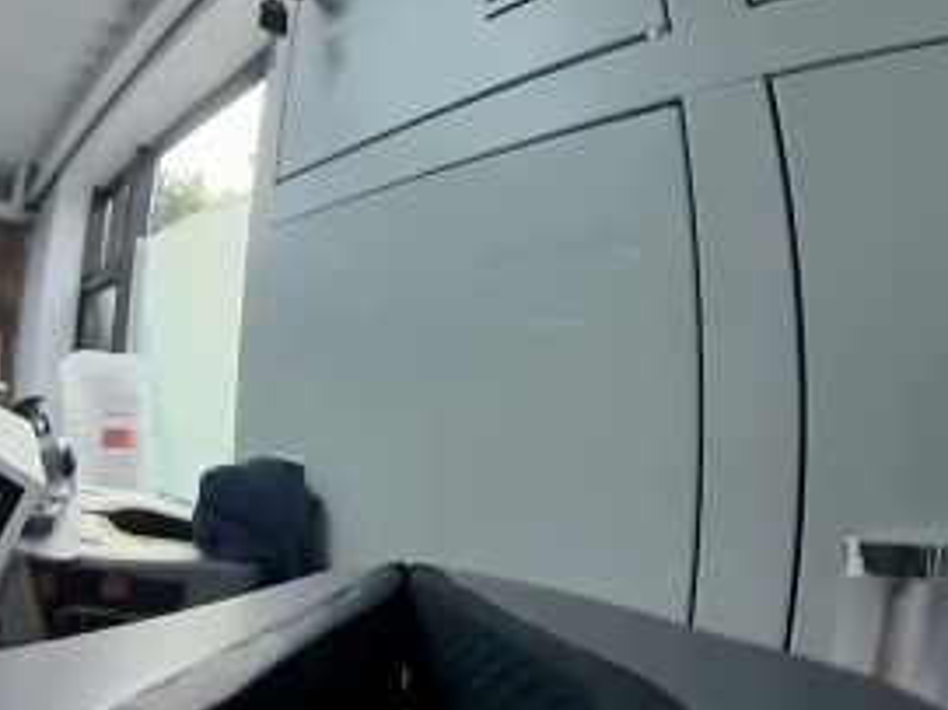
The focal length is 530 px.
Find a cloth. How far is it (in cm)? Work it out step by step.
Location: (257, 515)
Endpoints: (194, 522), (320, 522)
Apparent size = 320 - 194 = 126 px
True size ≈ 6.8 cm
Distance from the camera = focal length × true size / apparent size = 530 × 6.8 / 126 = 28.6 cm
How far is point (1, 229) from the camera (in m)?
3.530
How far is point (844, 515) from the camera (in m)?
0.124
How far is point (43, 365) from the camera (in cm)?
312.3
